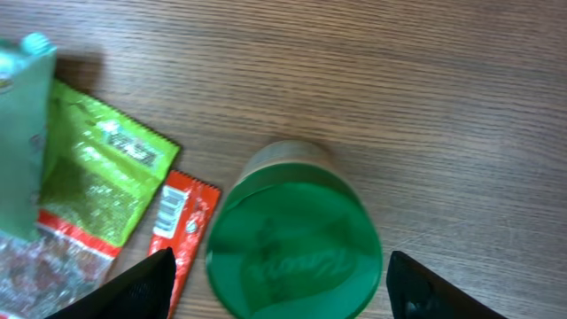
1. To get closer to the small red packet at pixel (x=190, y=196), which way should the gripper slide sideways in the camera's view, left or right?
left
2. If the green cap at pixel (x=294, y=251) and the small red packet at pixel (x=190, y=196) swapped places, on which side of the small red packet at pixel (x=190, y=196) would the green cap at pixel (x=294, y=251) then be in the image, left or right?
left
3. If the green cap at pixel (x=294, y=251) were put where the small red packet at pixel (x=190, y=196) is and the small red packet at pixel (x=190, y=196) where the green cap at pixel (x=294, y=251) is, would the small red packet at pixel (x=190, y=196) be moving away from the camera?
no
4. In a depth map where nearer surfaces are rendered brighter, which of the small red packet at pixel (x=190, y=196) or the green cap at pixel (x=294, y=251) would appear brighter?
the green cap
